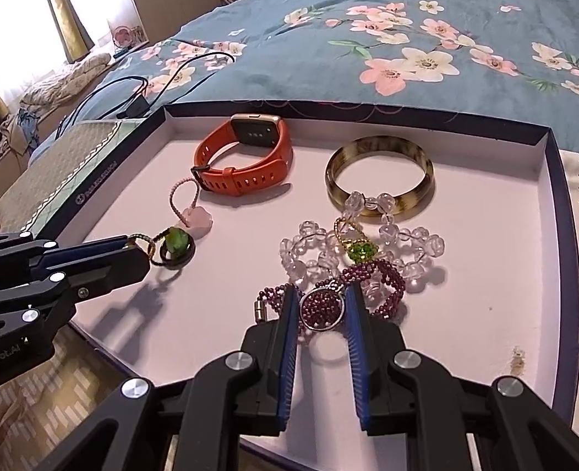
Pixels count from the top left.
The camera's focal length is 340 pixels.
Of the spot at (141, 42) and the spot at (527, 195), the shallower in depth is the spot at (527, 195).
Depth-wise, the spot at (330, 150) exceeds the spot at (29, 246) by 7.6 centimetres.
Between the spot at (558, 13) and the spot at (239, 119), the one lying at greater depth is the spot at (558, 13).
